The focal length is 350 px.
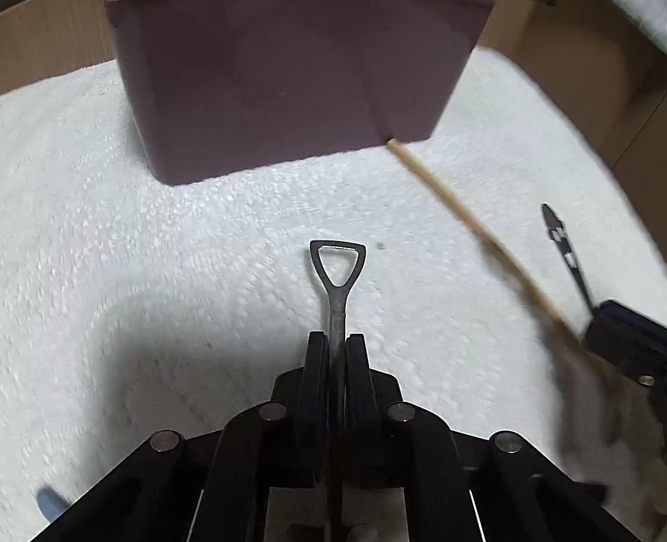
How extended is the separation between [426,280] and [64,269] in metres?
0.172

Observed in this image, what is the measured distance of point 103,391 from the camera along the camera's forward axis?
11.0 cm

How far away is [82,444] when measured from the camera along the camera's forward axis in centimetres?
9.8

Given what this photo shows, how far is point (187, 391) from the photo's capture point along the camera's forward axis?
0.388 ft

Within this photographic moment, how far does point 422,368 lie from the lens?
0.450 ft

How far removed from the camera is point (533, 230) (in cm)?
18.6

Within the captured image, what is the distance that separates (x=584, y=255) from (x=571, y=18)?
38.4cm

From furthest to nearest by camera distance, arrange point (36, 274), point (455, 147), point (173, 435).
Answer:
point (455, 147) > point (36, 274) > point (173, 435)

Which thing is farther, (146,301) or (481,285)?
(481,285)

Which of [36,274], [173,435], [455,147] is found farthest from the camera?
[455,147]

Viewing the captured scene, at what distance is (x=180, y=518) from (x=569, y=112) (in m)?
0.690

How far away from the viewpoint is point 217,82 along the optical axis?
12.2 centimetres

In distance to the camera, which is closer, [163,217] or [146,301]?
[146,301]

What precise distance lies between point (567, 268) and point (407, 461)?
0.170 meters

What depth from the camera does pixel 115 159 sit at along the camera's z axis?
165 mm

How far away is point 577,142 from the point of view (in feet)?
0.823

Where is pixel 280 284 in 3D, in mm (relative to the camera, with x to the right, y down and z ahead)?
(-22, 6, 146)

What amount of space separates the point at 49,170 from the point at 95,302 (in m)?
0.104

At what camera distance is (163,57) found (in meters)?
0.101

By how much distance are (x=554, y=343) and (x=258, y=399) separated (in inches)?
5.70

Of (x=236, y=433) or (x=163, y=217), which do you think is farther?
(x=163, y=217)

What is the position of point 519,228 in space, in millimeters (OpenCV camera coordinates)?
(109, -24, 184)

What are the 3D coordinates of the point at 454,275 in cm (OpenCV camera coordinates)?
(5.8, 0.3, 16.2)
